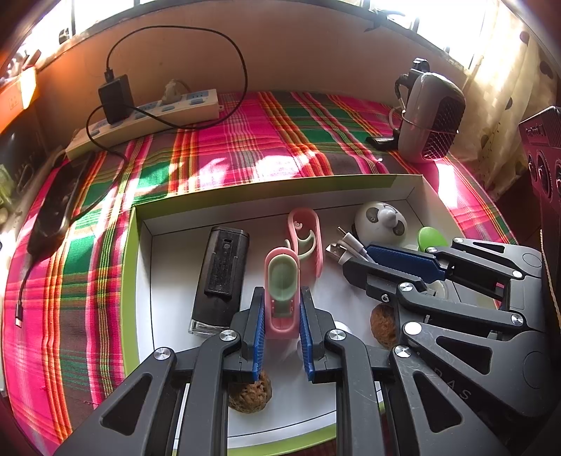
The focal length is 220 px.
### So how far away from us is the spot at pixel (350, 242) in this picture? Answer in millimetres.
140 mm

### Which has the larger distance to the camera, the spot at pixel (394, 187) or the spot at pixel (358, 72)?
The spot at pixel (358, 72)

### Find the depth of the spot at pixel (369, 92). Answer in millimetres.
376 mm

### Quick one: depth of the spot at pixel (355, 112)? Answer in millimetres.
325 mm

